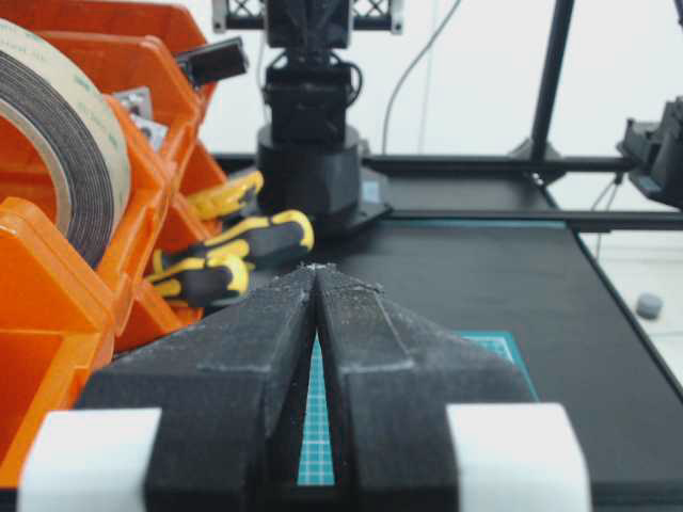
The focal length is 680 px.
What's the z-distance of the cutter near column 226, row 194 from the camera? Roughly 18.3 in from the viewpoint.
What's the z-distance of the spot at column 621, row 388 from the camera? Roughly 21.7 in from the viewpoint.
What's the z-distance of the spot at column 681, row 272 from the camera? Roughly 76.3 in from the viewpoint.
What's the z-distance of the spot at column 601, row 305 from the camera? Roughly 25.6 in from the viewpoint.
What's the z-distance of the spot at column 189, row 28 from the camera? Roughly 17.6 in from the viewpoint.
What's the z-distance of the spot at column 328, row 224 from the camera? Roughly 28.3 in from the viewpoint.
